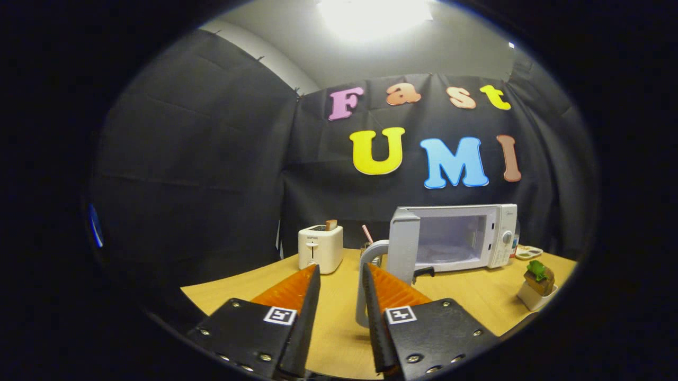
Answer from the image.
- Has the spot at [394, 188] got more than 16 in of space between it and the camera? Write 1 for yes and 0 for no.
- 1
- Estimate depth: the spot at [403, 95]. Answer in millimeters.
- 881 mm.
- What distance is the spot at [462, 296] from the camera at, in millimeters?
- 266 mm.
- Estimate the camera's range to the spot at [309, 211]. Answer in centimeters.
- 99.2 cm.
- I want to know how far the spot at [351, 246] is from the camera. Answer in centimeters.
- 88.4 cm.
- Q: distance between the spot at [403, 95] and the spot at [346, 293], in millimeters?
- 1206 mm.
